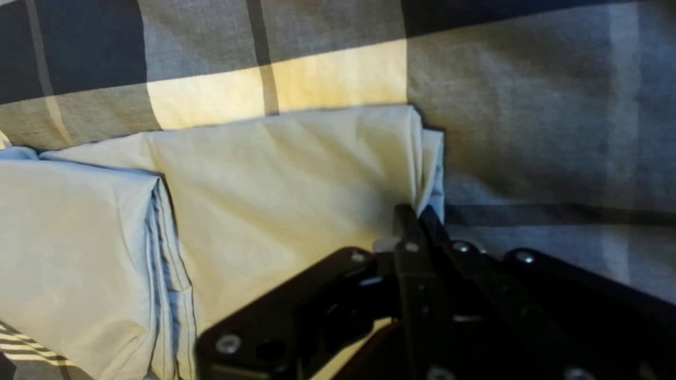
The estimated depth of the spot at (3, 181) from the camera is 25.9 centimeters.
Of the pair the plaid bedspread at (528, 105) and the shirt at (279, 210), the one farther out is the shirt.
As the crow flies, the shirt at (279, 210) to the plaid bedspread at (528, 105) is 13.4 centimeters.
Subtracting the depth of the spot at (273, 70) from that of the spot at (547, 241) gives -3.9 centimeters.
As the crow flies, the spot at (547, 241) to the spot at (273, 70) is 15.2 centimeters.
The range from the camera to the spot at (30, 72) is 25.7 centimeters.
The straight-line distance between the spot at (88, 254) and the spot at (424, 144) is 22.1 centimeters.
